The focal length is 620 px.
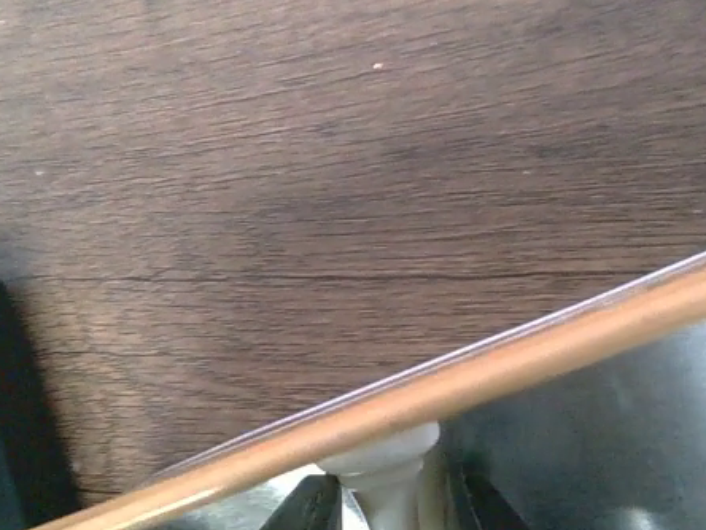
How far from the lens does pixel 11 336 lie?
4.97 inches

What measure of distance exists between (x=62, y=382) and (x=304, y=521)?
0.075 meters

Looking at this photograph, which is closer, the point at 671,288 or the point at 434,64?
the point at 671,288

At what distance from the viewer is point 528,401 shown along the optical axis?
94 millimetres

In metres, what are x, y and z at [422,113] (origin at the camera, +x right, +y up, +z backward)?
(0.012, 0.026, -0.107)

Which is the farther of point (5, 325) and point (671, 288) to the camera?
point (5, 325)

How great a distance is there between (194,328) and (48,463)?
0.039m

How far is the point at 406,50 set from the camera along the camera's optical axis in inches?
4.28

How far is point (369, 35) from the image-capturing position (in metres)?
0.111

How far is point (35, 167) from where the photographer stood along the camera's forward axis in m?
0.133

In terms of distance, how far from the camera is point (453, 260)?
10.4 centimetres

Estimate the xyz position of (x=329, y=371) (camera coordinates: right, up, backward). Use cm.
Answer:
(-0.4, -1.9, -11.0)

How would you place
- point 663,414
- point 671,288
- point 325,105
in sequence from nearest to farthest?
point 671,288 < point 663,414 < point 325,105

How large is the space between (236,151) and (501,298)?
56 mm

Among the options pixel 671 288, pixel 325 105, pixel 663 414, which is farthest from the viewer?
pixel 325 105

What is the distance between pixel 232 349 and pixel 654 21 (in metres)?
0.091

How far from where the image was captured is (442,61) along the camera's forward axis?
107 millimetres

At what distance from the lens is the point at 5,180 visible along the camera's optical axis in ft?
0.444

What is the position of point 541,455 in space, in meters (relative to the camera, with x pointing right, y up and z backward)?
(0.029, -0.030, -0.094)

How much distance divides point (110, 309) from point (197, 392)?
0.083ft

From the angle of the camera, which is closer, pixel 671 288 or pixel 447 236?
pixel 671 288

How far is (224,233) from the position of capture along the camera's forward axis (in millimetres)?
118

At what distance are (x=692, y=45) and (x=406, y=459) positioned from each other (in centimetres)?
7.6
